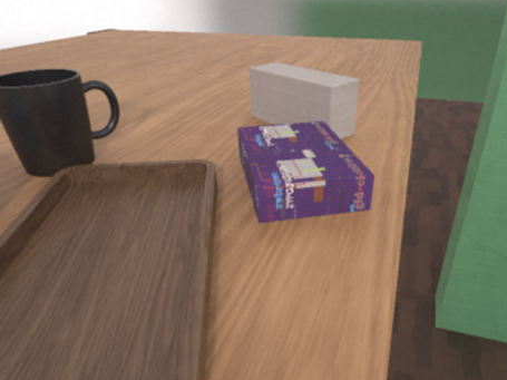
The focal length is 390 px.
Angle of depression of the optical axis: 28°
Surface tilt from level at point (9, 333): 0°
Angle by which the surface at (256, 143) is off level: 0°
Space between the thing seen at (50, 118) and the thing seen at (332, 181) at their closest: 0.145m
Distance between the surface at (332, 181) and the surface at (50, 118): 0.282m
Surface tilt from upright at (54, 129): 4°
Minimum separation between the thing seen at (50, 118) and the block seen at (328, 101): 0.184m
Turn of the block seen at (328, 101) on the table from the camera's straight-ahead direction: 38°
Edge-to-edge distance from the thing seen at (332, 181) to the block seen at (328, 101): 0.018m
